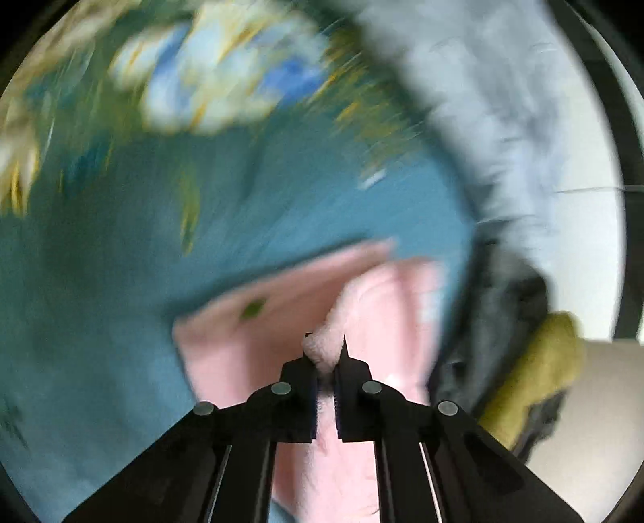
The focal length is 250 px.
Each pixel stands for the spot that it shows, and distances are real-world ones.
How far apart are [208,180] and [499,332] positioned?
0.355 metres

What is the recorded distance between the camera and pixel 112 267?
0.116 m

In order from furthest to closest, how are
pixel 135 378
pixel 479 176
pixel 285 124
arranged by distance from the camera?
pixel 479 176
pixel 285 124
pixel 135 378

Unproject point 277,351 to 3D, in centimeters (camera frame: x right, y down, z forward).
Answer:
(-2.9, 5.6, 16.5)

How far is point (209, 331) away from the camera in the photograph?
0.482 feet

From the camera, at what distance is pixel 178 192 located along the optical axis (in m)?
0.138

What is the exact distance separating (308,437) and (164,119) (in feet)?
0.668

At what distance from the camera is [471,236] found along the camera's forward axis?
0.935 ft

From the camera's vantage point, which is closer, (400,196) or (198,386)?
(198,386)

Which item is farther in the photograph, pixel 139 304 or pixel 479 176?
pixel 479 176

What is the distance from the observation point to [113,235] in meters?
0.117

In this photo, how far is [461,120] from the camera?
0.218 metres

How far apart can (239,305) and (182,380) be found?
0.068 metres

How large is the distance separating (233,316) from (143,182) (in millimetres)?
111

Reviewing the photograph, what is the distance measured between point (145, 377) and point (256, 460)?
13.0 centimetres

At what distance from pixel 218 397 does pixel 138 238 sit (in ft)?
0.390

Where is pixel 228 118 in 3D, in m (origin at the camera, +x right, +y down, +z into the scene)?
(-0.069, -0.115, 0.151)

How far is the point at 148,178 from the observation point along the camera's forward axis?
0.127 m

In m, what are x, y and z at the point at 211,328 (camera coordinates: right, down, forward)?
(-0.071, 0.038, 0.148)

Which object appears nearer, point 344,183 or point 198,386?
point 198,386

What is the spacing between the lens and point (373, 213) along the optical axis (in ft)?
0.692

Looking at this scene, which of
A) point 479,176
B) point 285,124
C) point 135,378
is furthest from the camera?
point 479,176

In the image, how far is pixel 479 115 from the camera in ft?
0.713
